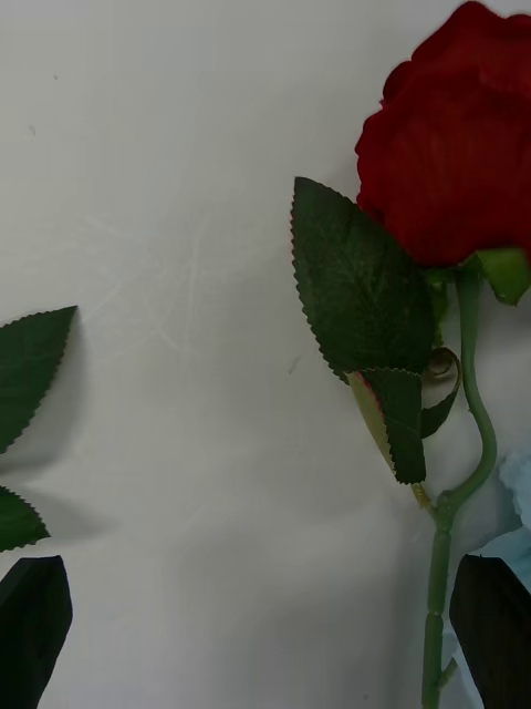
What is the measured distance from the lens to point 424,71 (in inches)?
4.52

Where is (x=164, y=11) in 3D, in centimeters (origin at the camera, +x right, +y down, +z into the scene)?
(-3.8, -13.2, 16.5)

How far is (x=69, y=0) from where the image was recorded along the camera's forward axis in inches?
6.50

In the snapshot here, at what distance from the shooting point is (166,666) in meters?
0.167

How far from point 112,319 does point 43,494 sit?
0.239 feet

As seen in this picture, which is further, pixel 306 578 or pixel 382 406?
pixel 306 578

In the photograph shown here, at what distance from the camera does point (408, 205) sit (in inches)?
4.81

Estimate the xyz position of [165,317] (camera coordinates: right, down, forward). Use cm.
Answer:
(-3.7, -1.4, 16.6)

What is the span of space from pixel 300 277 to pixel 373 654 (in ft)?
0.489

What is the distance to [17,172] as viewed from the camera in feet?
0.543

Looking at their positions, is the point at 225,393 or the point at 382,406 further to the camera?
the point at 225,393

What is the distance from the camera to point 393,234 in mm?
130

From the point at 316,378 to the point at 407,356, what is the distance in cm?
4.4

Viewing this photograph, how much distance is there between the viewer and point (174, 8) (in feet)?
0.543

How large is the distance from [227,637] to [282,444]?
7.9cm

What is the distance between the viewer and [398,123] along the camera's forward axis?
0.385 ft

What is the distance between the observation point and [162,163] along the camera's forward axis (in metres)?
0.166

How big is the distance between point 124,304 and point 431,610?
0.550 feet

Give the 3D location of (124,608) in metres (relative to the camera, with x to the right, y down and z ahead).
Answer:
(-0.054, 0.099, 0.167)

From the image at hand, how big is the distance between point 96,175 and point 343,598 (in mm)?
190

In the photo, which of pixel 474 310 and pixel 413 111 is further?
pixel 474 310
